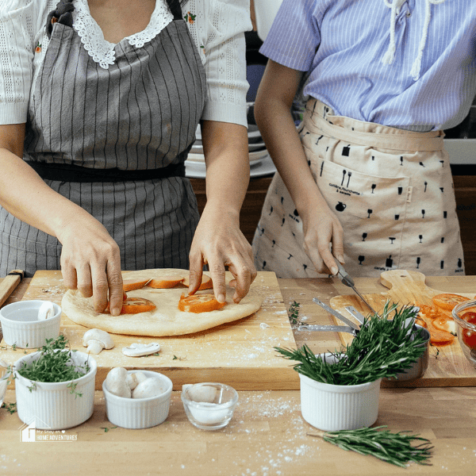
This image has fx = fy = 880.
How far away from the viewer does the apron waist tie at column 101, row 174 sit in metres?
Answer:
About 1.47 metres
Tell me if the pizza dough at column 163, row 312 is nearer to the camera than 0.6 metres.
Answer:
No
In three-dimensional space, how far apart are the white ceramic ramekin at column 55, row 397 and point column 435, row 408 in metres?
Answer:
About 0.47 metres
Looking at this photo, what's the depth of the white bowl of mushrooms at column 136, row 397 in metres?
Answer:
About 1.03 metres
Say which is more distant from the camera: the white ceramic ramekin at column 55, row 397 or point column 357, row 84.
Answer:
Point column 357, row 84
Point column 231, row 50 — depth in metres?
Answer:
About 1.54 metres
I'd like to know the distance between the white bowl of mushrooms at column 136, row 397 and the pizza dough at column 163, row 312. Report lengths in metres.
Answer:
About 0.28 metres
